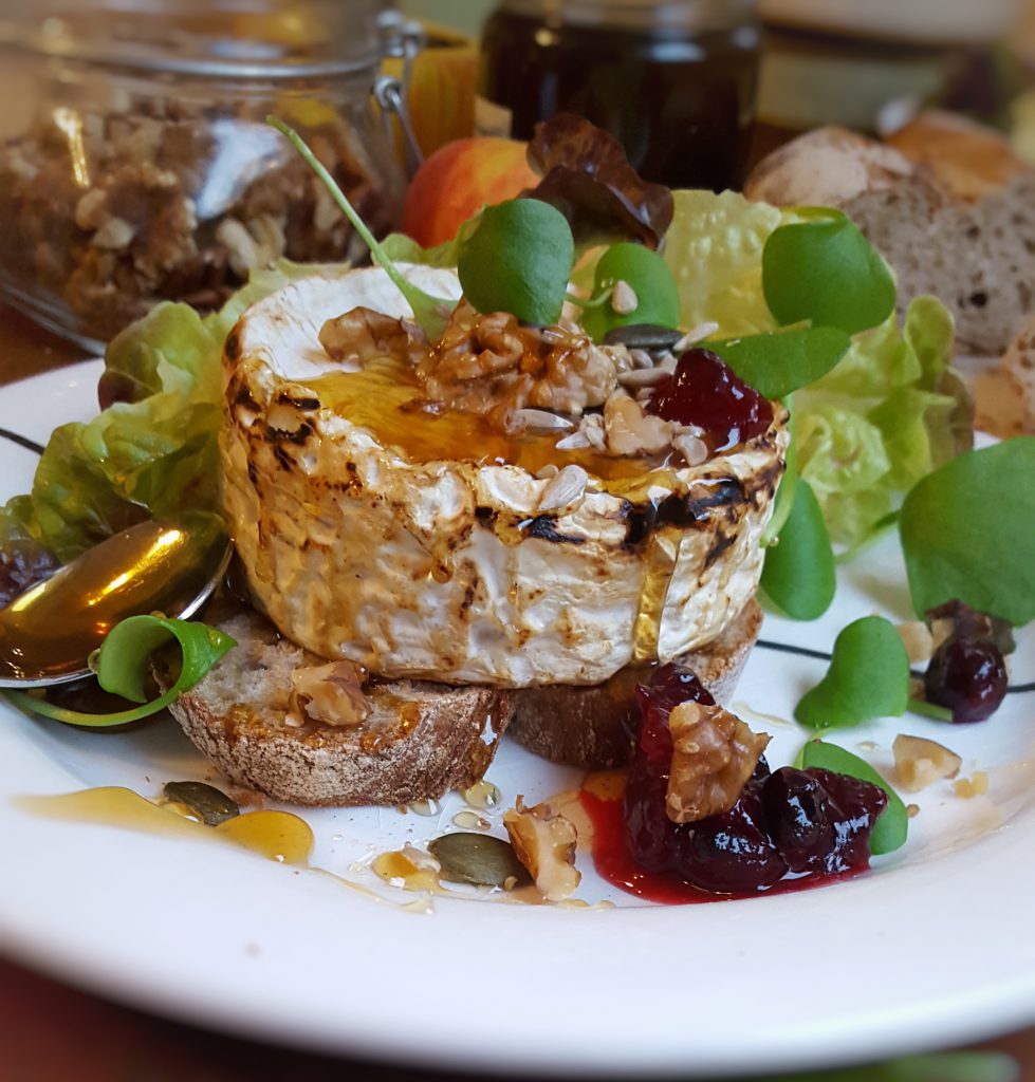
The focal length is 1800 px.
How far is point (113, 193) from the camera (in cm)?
44.2
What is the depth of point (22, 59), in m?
0.475
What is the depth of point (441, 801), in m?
0.315
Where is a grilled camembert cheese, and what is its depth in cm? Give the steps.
Location: (467, 517)
Opposite edges: (225, 435), (740, 609)
Size in pixels = sqrt((740 - 225)^2 + (609 - 435)^2) = 544 px
True size ≈ 9.4 cm
Distance = focal length * true size / size in pixels = 1800 * 9.4 / 544 = 31.1 cm
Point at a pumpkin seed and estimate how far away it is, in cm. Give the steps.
Location: (478, 860)
Opposite edges: (428, 847), (531, 876)
Size in pixels = sqrt((531 - 428)^2 + (876 - 847)^2) = 107 px
True size ≈ 1.8 cm
Distance = focal length * true size / size in pixels = 1800 * 1.8 / 107 = 30.3 cm
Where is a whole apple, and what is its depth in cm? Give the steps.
Location: (463, 185)
Opposite edges: (403, 225), (528, 144)
Size in pixels = sqrt((528 - 403)^2 + (225 - 144)^2) = 149 px
True size ≈ 4.2 cm
Distance = focal length * true size / size in pixels = 1800 * 4.2 / 149 = 50.7 cm
